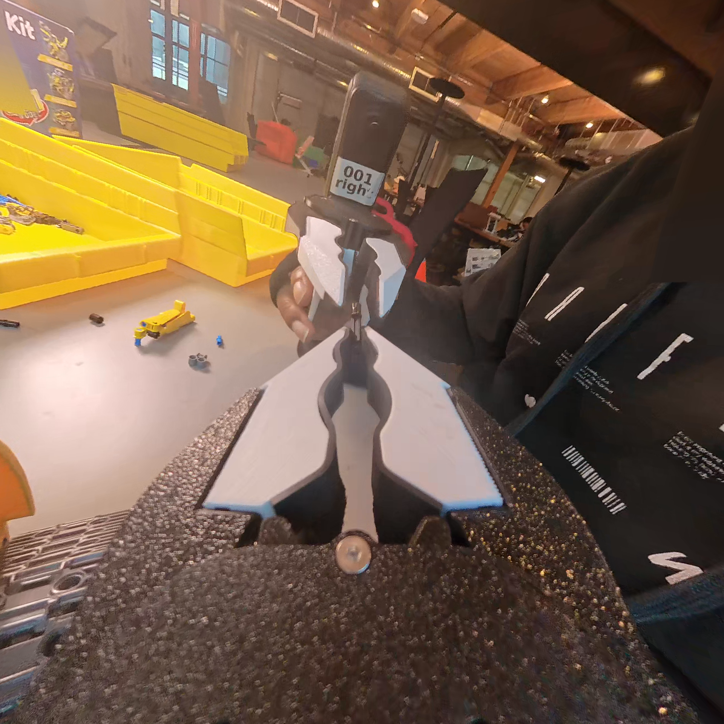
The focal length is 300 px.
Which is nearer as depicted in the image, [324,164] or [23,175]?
[23,175]

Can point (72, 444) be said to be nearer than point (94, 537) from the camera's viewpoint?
No

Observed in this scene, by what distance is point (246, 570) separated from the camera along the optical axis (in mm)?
50

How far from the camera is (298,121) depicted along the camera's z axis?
464.3cm

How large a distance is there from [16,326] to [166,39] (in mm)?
5512

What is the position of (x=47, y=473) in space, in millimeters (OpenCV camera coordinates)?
(-182, 64, 175)

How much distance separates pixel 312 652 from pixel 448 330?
0.38 metres

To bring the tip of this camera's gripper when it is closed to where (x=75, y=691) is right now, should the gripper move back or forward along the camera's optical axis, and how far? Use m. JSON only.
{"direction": "back", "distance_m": 0.113}

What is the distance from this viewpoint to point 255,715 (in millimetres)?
37

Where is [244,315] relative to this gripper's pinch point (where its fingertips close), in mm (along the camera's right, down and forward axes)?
(-150, -45, 236)

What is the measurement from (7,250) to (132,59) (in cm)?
428.5

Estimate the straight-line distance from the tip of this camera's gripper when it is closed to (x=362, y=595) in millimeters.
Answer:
117

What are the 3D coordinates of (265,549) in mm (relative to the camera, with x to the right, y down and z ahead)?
(-17, 32, 52)

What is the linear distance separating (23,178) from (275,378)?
575 millimetres

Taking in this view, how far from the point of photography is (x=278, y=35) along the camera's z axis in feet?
15.43

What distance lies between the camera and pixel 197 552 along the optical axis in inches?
2.19

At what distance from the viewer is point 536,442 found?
247 millimetres

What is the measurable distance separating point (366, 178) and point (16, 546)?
28.4 cm

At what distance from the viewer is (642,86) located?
3.21 metres

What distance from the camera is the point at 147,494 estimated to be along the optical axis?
66 mm

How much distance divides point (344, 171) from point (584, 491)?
11.41 inches

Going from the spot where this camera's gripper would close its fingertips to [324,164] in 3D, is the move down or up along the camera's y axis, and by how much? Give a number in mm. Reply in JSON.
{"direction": "up", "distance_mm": 2315}

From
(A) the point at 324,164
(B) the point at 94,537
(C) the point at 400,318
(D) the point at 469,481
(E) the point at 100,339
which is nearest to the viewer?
(D) the point at 469,481

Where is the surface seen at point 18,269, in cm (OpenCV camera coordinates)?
(-27.7, -7.5, 24.5)

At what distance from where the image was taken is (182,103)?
3321mm

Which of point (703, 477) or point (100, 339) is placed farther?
point (100, 339)

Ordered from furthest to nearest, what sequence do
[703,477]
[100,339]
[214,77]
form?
[214,77], [100,339], [703,477]
